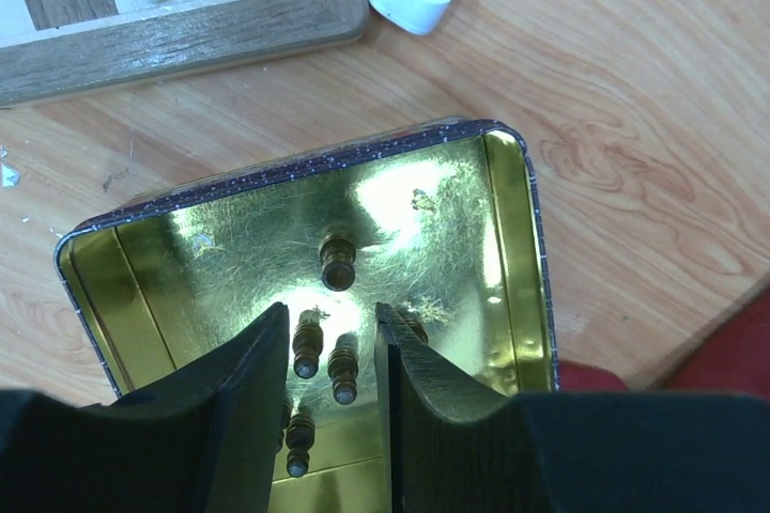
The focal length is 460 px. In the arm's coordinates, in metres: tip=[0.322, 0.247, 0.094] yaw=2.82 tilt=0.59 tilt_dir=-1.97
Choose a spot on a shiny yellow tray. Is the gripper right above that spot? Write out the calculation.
Shiny yellow tray: pixel (296, 176)
Where the gripper would land: (330, 274)
Gap right in the image: about -0.012 m
Gap up in the image: about 0.040 m
Image right, in the arm's axes = (cos(yaw), sin(yaw)) = (cos(2.82), sin(2.82)) = (-0.949, 0.316)
Image up, in the arm's axes = (-sin(yaw), cos(yaw)) = (-0.316, -0.949)
Move = gap right * image right + gap up * image up = -0.012 * (-0.949, 0.316) + 0.040 * (-0.316, -0.949) = (-0.001, -0.042) m
Goal = tip + move = (0.322, 0.247) + (-0.001, -0.042) = (0.321, 0.205) m
Distance to move = sqrt((-0.001)^2 + (-0.042)^2) = 0.042 m
Lined up (within 0.02 m)? 0.042 >= 0.02, so no
